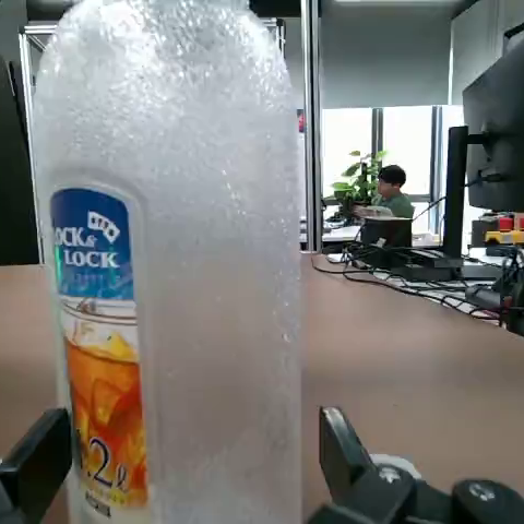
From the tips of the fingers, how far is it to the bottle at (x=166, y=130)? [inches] 3.9
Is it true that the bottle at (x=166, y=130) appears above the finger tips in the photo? yes
